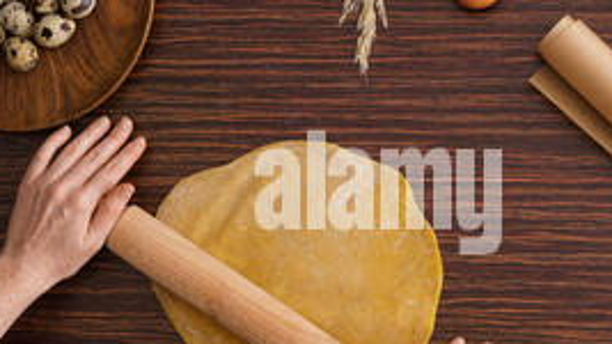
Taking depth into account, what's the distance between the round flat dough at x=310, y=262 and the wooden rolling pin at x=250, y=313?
Approximately 7.7cm.

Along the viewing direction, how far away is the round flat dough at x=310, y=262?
Approximately 93.1cm.

